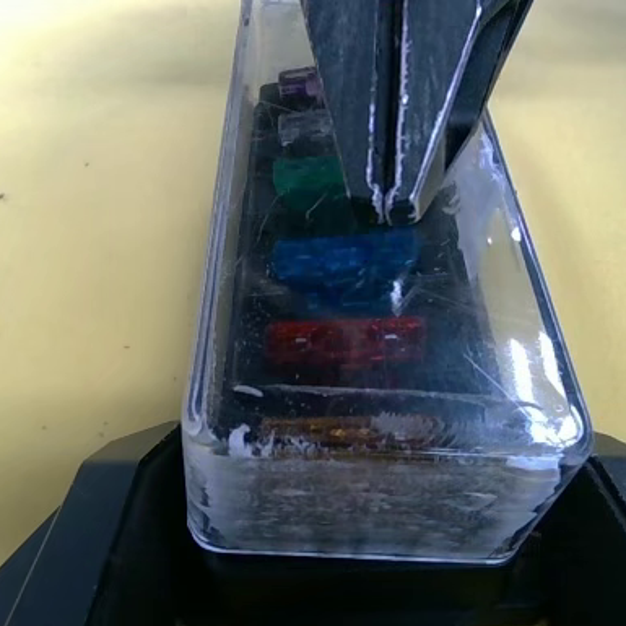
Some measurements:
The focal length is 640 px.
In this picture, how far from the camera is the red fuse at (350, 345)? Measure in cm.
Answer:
The red fuse at (350, 345) sits about 6.9cm away.
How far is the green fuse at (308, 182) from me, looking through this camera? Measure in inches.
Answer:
I'd say 3.2in.
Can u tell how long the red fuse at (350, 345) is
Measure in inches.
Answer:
About 0.7in, I think.
